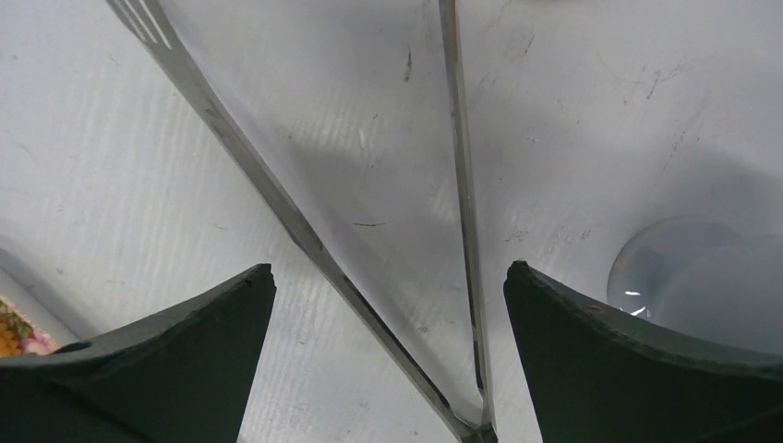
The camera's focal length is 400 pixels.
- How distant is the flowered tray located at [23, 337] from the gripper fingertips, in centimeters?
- 17.9 cm
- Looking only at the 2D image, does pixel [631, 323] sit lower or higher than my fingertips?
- lower
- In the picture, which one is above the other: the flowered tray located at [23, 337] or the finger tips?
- the finger tips
